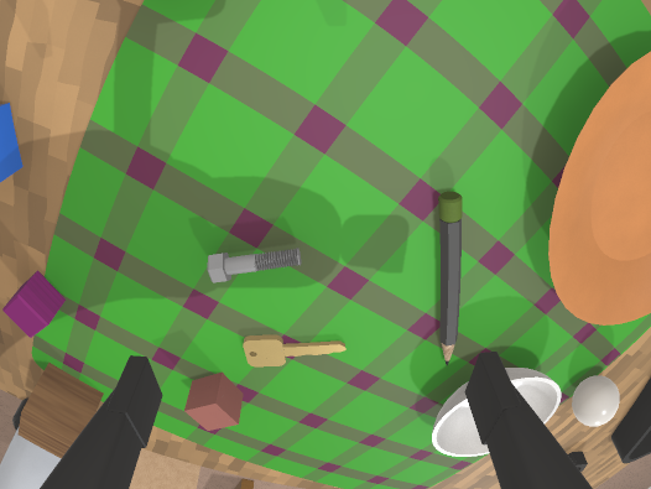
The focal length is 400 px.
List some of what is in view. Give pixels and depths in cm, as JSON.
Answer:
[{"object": "block", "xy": [214, 401], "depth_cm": 20.2}, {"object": "bolt", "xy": [249, 263], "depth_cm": 16.9}, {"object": "key", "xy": [277, 350], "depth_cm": 20.6}, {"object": "pencil", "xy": [449, 269], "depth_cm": 17.4}, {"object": "plate", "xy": [633, 193], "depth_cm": 16.1}, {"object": "bowl", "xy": [462, 425], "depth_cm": 24.8}]

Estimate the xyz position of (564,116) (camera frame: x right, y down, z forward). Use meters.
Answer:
(0.106, -0.056, 0.146)

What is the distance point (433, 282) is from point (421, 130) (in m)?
0.077

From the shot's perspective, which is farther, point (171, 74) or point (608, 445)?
point (608, 445)

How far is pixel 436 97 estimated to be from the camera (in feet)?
0.469

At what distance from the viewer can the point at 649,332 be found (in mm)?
227

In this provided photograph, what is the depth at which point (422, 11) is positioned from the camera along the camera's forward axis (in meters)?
0.125

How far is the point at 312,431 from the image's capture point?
257 mm

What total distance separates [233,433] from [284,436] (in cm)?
3.7

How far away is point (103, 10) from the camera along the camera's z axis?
0.118 m

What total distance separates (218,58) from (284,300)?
11.6cm

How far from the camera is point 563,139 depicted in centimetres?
15.2

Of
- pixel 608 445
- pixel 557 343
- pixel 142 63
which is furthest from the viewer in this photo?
pixel 608 445

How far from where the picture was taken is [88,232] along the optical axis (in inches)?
6.63

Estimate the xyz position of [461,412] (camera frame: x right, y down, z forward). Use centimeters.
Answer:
(9.5, 11.6, 24.6)

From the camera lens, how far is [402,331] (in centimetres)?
20.6

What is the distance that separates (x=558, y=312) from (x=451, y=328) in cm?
7.6

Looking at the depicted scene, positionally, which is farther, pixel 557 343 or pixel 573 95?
pixel 557 343
